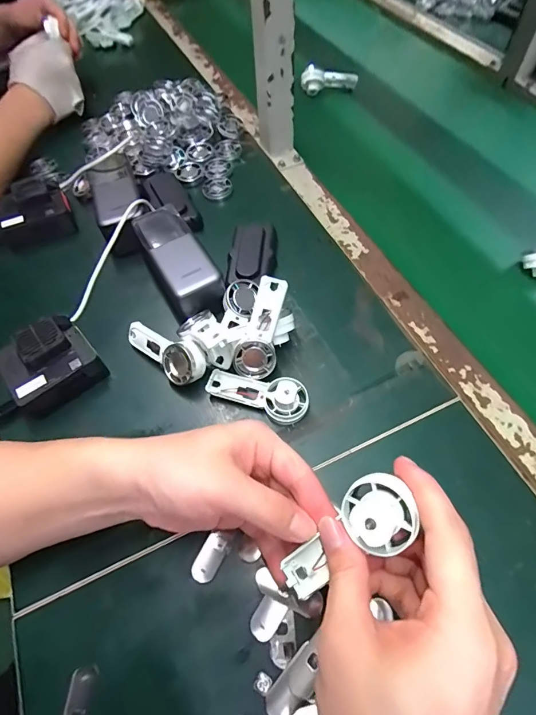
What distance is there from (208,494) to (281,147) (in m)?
0.51

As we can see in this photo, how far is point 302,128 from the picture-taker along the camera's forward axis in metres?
0.72

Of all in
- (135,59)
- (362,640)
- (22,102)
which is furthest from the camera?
(135,59)

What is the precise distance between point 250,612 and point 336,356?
0.747 ft

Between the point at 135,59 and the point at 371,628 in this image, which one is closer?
the point at 371,628

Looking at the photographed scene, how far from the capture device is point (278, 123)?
529 mm

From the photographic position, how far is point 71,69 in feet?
1.89

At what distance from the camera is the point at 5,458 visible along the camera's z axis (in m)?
0.28

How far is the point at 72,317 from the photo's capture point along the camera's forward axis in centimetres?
38.5

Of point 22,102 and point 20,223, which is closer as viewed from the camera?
point 20,223

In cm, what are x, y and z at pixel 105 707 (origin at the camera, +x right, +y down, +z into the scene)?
(-10.9, 23.5, 26.0)

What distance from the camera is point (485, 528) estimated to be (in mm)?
302

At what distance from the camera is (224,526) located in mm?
273

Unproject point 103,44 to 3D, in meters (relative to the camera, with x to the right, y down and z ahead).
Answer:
(-0.321, -0.609, 0.754)

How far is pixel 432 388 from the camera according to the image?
36.1 centimetres

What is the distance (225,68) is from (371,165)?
1.801ft

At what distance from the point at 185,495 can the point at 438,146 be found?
0.81 meters

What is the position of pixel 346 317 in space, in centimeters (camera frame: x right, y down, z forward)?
(8.2, -4.2, 40.7)

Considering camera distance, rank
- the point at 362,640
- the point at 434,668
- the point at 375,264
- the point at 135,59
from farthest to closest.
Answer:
the point at 135,59
the point at 375,264
the point at 362,640
the point at 434,668

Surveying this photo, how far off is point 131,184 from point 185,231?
0.14 metres

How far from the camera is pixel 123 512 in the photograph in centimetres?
25.6

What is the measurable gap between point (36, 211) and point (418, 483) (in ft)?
1.68

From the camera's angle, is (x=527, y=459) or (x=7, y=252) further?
(x=7, y=252)
